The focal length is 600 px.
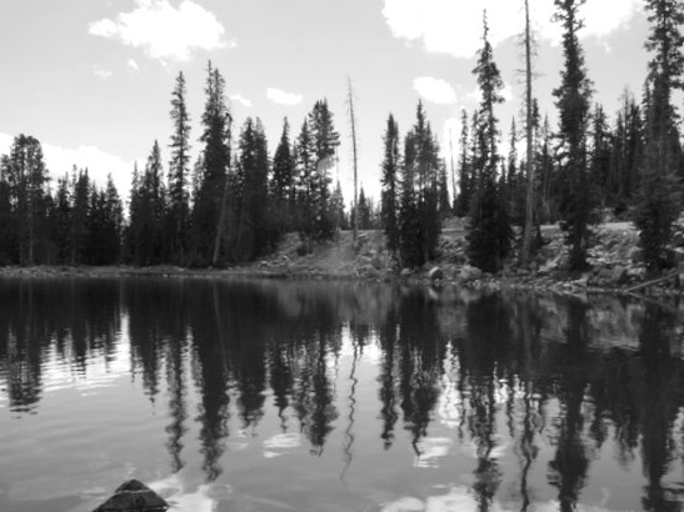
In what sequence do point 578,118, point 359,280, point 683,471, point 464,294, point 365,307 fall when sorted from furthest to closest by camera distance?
point 359,280 > point 578,118 > point 464,294 > point 365,307 > point 683,471

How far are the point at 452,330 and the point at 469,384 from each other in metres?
7.91

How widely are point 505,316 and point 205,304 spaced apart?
15.0m

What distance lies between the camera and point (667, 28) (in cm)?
4254

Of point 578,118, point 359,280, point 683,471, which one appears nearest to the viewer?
point 683,471

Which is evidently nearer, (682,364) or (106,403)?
(106,403)

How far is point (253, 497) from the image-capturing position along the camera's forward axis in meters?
7.00

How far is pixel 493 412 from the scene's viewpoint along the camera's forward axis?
10.6 m

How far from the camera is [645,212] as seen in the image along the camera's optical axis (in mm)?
34597

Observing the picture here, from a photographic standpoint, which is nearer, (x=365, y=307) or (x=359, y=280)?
(x=365, y=307)

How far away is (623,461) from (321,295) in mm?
28492

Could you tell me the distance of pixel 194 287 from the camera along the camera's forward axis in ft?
140

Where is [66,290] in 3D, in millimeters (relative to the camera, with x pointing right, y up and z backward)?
(-18884, -2359, -40831)

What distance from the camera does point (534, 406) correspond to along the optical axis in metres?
11.0

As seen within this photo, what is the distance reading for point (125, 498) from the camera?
21.3ft

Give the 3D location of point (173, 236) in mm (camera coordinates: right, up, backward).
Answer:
(-19678, 2262, -69435)

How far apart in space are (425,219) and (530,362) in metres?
36.7

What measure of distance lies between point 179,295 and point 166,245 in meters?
36.0

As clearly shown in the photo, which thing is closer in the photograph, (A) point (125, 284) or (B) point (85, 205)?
(A) point (125, 284)

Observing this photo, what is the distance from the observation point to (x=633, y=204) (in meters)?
40.6

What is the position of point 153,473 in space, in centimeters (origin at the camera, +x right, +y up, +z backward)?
(-247, -286, -780)

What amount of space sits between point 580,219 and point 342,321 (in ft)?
71.8

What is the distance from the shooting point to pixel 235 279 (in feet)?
178
